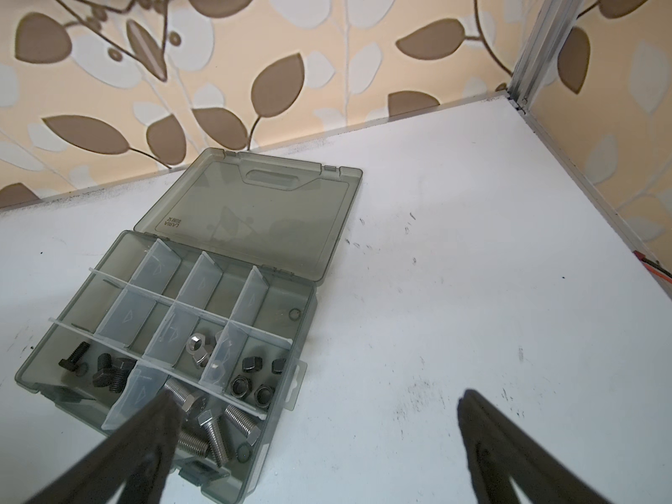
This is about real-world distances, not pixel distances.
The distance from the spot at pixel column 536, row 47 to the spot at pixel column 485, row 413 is 60.0 centimeters.
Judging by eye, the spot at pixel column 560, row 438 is 27.4 centimeters from the camera.
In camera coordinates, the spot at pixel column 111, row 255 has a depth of 37.0 centimeters.
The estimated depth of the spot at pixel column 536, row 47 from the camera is 47.5 centimeters.
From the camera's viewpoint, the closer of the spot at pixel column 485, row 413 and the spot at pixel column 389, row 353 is the spot at pixel column 485, row 413.
